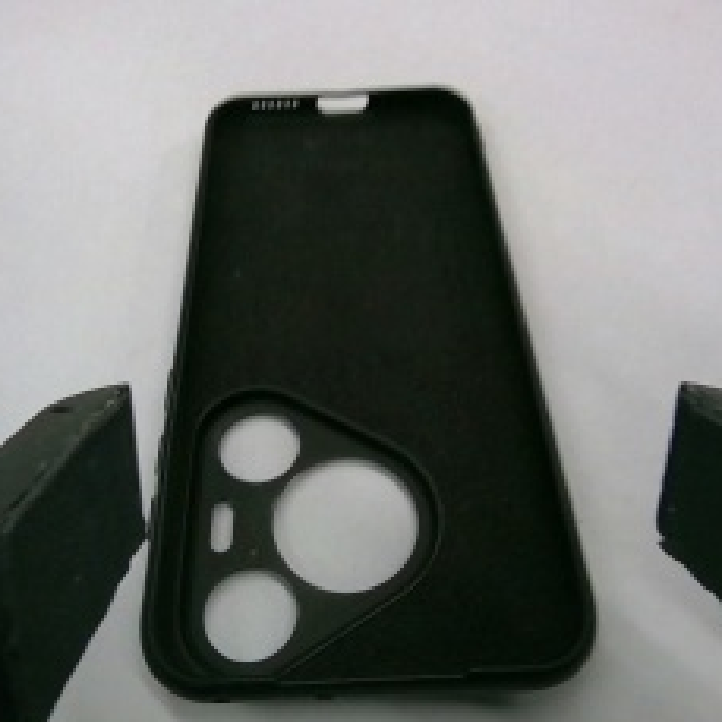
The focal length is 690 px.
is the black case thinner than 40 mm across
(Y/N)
N

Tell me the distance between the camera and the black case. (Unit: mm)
165 mm

